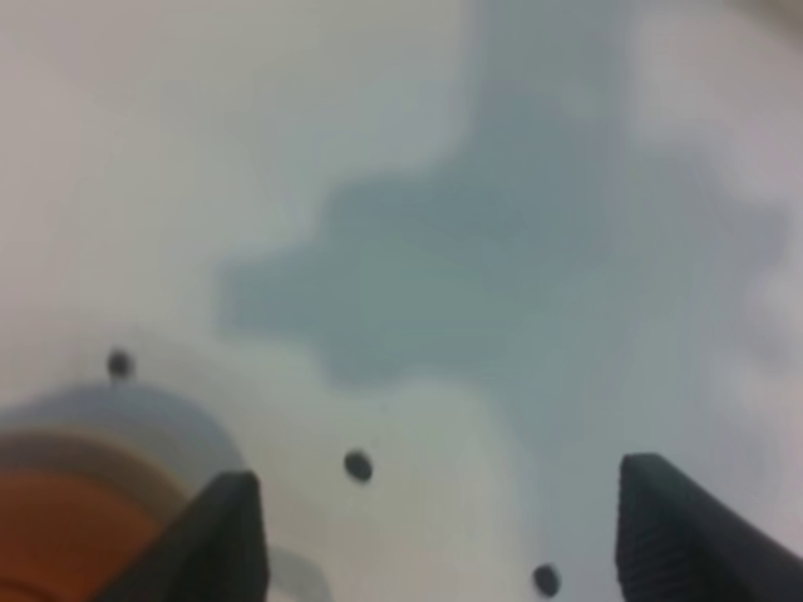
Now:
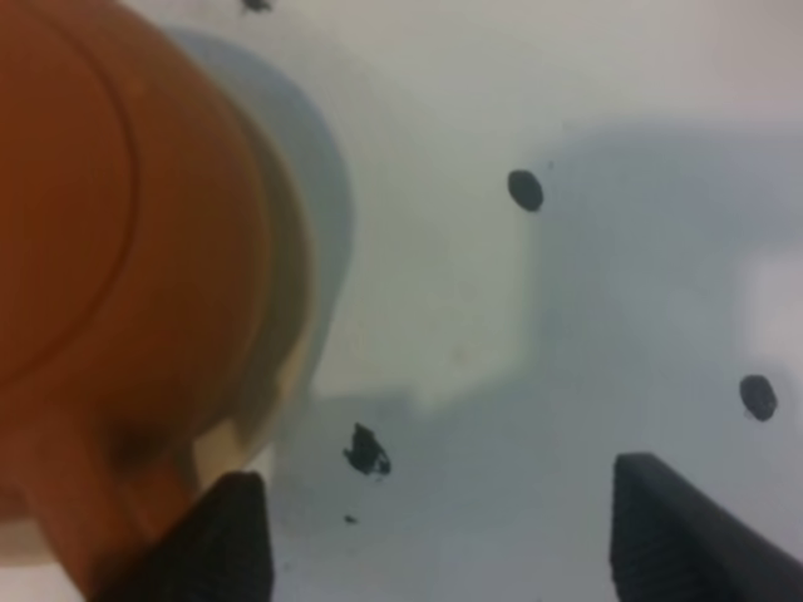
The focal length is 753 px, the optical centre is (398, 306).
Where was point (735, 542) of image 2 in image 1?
on the gripper
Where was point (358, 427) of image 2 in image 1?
out of view
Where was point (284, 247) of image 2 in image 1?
hidden
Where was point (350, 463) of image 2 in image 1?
out of view
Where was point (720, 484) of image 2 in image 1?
out of view
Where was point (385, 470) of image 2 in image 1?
out of view
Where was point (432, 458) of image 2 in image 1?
out of view
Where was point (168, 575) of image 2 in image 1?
on the gripper
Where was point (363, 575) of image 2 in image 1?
out of view
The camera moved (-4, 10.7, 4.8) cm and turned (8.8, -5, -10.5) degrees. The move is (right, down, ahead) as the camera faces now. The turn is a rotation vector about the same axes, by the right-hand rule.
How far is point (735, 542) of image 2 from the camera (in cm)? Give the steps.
Same point in image 1: it moves with the camera, so can't triangulate
Depth by eye ≈ 8.8 cm
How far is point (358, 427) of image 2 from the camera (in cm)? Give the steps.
Same point in image 1: out of view, so can't triangulate
Depth by eye ≈ 16.0 cm
